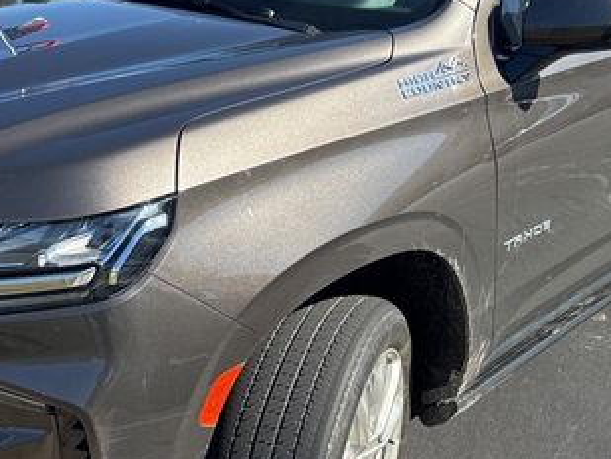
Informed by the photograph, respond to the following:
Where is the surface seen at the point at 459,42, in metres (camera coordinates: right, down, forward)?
(0.40, -0.49, 2.60)

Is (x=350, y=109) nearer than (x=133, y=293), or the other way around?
(x=133, y=293)

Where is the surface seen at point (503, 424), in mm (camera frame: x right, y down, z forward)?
(702, 691, 3581)

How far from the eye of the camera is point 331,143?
2.21 meters

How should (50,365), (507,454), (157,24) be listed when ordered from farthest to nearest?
(507,454) → (157,24) → (50,365)

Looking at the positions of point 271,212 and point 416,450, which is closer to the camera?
point 271,212

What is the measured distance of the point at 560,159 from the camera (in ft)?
9.62

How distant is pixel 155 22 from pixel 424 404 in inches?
51.2

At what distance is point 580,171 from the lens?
3.05 metres

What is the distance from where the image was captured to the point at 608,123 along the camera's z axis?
3133 mm

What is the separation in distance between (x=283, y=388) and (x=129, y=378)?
42 centimetres

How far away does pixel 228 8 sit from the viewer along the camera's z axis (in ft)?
9.47

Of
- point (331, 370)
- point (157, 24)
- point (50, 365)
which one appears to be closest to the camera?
point (50, 365)

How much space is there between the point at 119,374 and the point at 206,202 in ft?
1.18

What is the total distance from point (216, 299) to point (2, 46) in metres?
1.02

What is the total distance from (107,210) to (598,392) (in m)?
2.53

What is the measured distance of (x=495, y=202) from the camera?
2.68 meters

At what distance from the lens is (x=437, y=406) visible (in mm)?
2859

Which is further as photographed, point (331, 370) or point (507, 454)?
point (507, 454)

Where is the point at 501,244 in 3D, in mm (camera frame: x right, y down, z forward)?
(536, 41, 2750)

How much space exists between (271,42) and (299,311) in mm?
694

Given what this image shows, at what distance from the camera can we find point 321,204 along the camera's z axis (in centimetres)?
215

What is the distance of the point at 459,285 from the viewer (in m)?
2.62
